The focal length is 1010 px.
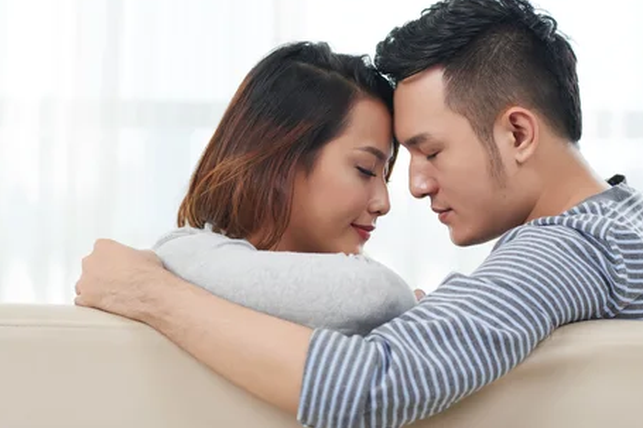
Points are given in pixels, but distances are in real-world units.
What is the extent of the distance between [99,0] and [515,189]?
2.51 m

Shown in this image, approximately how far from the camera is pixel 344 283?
1.15m

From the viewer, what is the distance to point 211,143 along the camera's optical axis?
1.67 m

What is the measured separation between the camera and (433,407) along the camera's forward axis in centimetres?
105

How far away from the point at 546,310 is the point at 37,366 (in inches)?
21.9

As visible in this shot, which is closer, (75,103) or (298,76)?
(298,76)

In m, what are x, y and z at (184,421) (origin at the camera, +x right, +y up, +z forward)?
(-0.15, -0.23, 1.09)

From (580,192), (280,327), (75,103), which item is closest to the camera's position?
(280,327)

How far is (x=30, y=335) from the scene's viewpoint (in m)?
1.09

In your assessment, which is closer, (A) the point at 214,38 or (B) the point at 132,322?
(B) the point at 132,322

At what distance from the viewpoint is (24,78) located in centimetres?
368

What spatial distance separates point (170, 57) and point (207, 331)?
8.93 feet

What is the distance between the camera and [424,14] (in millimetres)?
1664

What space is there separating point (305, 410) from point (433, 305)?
0.18 meters

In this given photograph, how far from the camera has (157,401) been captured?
1.09 m

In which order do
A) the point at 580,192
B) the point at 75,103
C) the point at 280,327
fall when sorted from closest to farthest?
1. the point at 280,327
2. the point at 580,192
3. the point at 75,103

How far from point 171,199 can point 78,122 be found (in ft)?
1.45

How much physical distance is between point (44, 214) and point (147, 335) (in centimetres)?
271

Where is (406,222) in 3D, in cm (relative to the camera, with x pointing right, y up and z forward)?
(31, -3, 368)

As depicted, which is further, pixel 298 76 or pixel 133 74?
pixel 133 74

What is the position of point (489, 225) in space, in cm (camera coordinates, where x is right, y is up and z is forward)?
(27, -2, 160)

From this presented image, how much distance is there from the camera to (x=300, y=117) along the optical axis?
1.65 m

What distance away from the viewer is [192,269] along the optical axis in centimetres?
123
